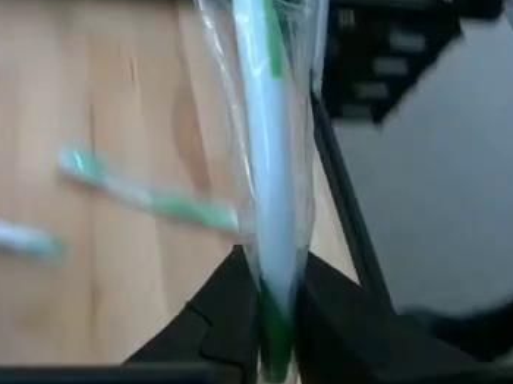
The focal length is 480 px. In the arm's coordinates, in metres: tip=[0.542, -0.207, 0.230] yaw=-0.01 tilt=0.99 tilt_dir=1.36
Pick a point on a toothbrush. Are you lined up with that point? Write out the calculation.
Toothbrush: at (270, 222)
Where the gripper would land if it went straight down: (273, 267)
Error right in the image ≈ -0.008 m
Error up in the image ≈ -0.001 m
Image right, in the arm's axes = (cos(yaw), sin(yaw)) = (cos(-0.01), sin(-0.01)) = (1.000, -0.010)
Image up, in the arm's axes = (-sin(yaw), cos(yaw)) = (0.010, 1.000)
Move = error right · image right + error up · image up = -0.008 · (1.000, -0.010) + (-0.001) · (0.010, 1.000) = (-0.008, -0.001) m
Goal = tip + move = (0.542, -0.207) + (-0.008, -0.001) = (0.534, -0.208) m
Distance to move = √((-0.008)² + (-0.001)²) = 0.008 m
Lined up (within 0.02 m)? 0.008 < 0.02, so yes
